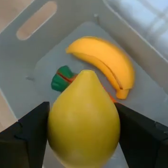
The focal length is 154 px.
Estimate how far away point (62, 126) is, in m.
0.080
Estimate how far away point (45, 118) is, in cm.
8.8
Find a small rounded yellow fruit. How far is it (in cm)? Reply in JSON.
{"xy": [82, 106], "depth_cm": 8.0}
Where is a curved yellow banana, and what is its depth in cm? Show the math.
Location: (104, 61)
Edges: (79, 38), (132, 85)
Size in pixels = sqrt((132 - 79)**2 + (85 - 38)**2) = 71 px
Actual size ~ 8.0 cm
Distance = focal length * actual size / size in pixels = 154 * 8.0 / 71 = 17.4 cm
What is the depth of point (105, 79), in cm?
18.9
